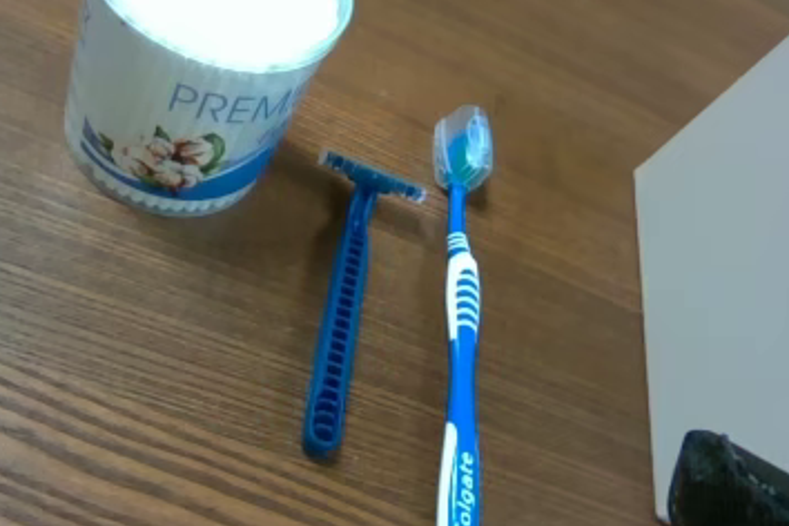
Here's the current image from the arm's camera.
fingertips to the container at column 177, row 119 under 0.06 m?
Nope.
